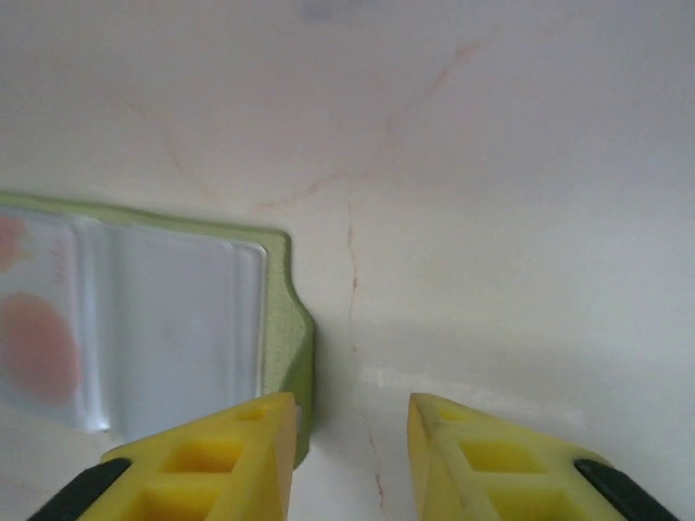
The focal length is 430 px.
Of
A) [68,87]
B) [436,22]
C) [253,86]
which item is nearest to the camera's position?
[436,22]

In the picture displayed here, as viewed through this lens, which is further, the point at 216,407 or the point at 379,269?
the point at 216,407

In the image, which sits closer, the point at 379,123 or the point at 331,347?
the point at 379,123

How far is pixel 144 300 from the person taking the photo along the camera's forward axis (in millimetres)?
173

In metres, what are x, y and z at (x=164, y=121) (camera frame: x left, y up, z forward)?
(0.067, 0.052, 0.158)

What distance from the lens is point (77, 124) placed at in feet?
0.572

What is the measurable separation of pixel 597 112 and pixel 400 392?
0.101 m

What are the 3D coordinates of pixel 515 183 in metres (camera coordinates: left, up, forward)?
(-0.047, 0.021, 0.119)

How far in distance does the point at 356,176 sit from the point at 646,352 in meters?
0.096

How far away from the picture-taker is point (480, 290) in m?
0.127

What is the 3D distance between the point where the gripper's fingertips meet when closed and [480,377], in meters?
0.056

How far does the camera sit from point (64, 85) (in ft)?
0.568

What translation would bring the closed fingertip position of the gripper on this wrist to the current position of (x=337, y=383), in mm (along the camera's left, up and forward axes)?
(4, -10, 58)

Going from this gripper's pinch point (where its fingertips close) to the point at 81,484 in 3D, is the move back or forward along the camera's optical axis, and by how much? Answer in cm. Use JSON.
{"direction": "back", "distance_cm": 3.6}

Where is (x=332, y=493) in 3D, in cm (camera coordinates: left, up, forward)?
(0.5, -8.9, 16.1)

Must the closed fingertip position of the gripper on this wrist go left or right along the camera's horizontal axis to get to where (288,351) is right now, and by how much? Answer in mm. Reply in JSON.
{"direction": "left", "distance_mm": 22}

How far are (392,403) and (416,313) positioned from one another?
0.034 m

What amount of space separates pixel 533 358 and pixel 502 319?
0.048 feet

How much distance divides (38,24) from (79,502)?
195 millimetres

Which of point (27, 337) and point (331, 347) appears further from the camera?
point (27, 337)

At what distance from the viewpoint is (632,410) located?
0.118m

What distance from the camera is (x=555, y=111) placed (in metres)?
0.112

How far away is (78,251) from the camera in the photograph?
0.169 m

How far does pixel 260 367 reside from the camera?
0.162 meters

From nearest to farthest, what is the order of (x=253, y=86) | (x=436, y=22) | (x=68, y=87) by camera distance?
1. (x=436, y=22)
2. (x=253, y=86)
3. (x=68, y=87)

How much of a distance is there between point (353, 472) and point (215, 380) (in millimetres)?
64

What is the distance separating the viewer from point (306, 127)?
0.138 m
